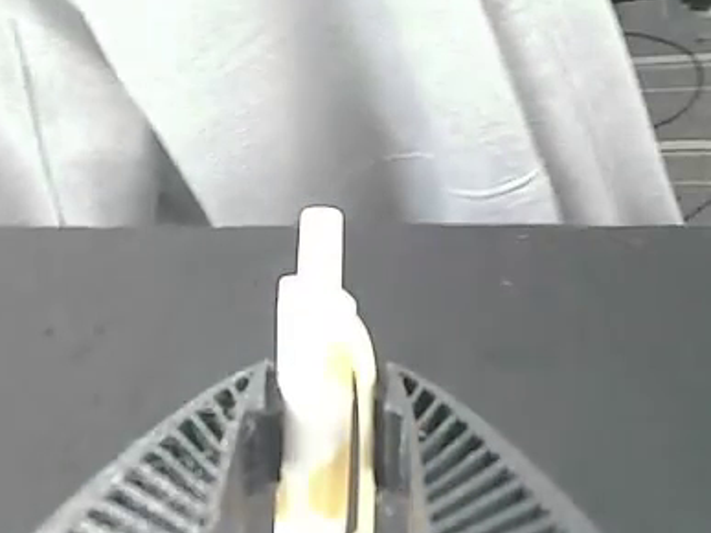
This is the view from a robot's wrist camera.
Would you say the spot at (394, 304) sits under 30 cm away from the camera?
no
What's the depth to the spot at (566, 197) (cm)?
It's roughly 56.4 cm from the lens.
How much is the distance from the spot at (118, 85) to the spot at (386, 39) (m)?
Roughly 0.192 m.
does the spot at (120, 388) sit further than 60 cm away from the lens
no
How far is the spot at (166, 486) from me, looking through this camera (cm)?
Estimated at 10.2 cm.
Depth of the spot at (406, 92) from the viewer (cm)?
Its depth is about 54.2 cm.
